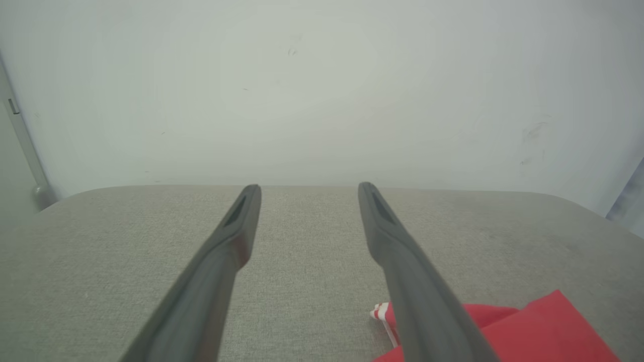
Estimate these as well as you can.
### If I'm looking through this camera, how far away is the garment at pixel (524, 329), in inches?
About 8.1 in

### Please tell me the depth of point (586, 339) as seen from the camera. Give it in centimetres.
About 19.5 cm

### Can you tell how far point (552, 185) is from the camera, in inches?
About 32.9 in

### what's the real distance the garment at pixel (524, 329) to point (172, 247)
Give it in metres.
About 0.377 m

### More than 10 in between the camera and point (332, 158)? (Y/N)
Y

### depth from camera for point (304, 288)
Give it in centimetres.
About 26.4 cm

